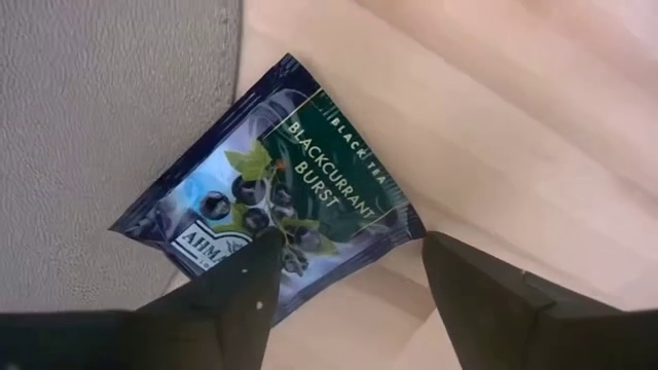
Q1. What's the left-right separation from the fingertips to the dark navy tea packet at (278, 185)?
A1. Maybe 1.0in left.

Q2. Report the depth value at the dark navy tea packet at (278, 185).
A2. 3.9in from the camera.

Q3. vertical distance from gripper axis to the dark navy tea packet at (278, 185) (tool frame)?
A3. 0.8in up relative to the gripper axis.

